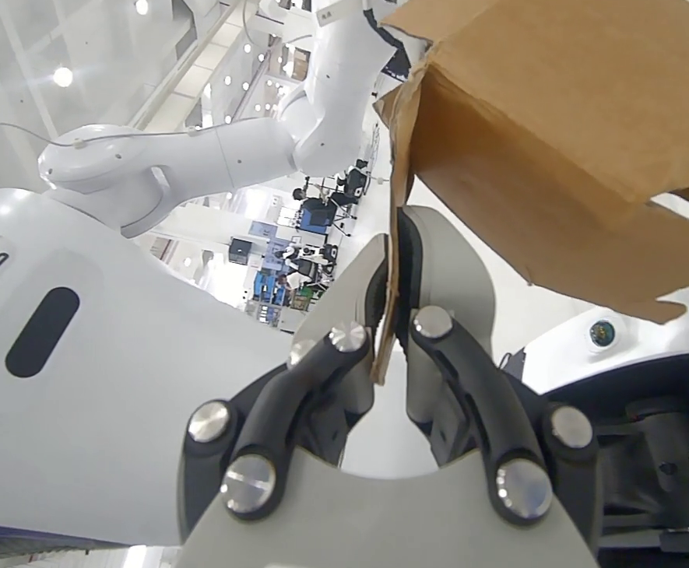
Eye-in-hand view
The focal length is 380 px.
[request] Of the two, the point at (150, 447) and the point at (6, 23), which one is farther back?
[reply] The point at (6, 23).
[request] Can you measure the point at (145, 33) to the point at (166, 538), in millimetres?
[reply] 6286 millimetres.
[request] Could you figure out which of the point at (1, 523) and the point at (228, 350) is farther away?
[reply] The point at (228, 350).
